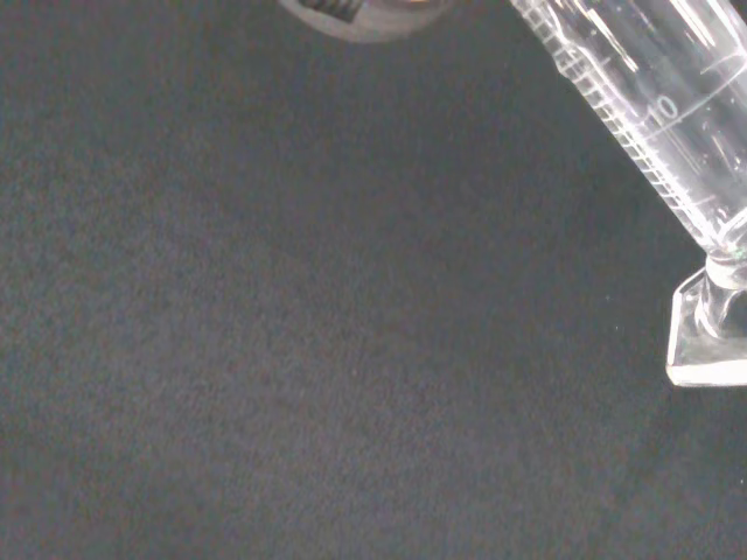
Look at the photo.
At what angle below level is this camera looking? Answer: ~82°
